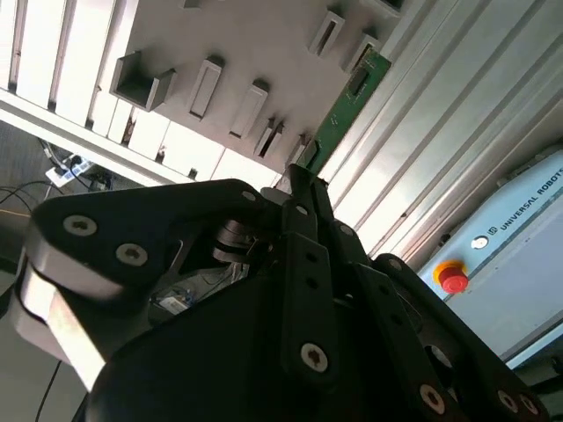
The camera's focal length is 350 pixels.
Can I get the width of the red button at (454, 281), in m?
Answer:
0.026 meters
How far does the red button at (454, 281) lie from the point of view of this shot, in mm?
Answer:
381 millimeters
